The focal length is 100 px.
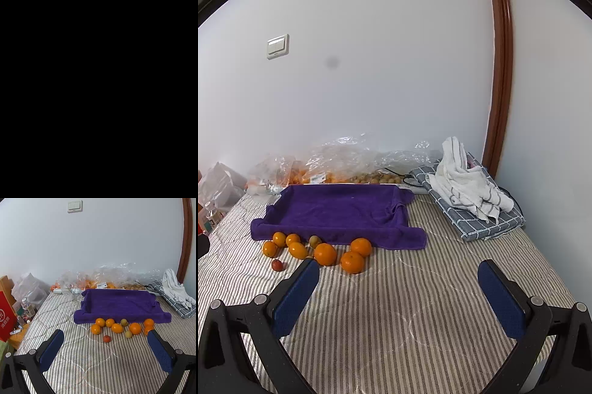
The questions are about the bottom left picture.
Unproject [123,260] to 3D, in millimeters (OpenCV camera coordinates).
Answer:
(159, -229, 602)

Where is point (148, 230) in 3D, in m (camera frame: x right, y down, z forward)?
(0.312, -0.426, 0.485)

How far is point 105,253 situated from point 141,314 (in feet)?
1.387

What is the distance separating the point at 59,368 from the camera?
205 mm

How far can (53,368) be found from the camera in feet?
0.669

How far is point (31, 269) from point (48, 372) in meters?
0.692

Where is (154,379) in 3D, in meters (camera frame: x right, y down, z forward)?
(0.144, 0.217, 0.161)

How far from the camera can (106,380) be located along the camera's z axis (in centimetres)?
18.1

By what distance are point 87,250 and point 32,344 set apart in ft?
1.830

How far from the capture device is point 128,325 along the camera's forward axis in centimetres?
35.1

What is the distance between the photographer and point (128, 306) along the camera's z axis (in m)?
0.446

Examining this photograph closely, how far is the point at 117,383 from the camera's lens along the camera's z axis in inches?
6.73

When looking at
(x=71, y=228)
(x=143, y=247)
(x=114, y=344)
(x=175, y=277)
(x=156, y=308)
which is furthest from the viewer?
(x=143, y=247)

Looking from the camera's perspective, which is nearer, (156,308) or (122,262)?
(156,308)

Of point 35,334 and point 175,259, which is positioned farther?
point 175,259

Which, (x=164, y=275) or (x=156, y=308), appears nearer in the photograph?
(x=156, y=308)

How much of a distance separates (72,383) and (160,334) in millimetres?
329

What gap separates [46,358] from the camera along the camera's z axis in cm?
6.4

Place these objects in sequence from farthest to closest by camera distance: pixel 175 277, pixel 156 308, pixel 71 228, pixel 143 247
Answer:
pixel 143 247 → pixel 71 228 → pixel 175 277 → pixel 156 308

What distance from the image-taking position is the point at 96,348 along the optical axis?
10.72 inches

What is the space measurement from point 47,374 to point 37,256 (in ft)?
2.227

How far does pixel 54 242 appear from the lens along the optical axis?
0.529 metres

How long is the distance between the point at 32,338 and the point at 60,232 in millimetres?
583
